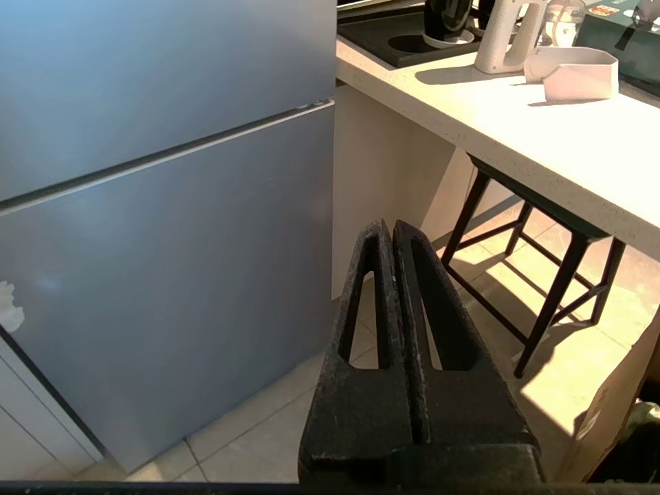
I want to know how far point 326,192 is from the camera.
Close to 939mm.

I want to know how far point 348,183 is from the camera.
Close to 1077mm.

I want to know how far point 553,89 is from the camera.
Close to 684mm.

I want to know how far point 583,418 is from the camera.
Close to 1172mm.

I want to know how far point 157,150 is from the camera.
Close to 663mm.

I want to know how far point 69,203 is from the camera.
Close to 630mm.

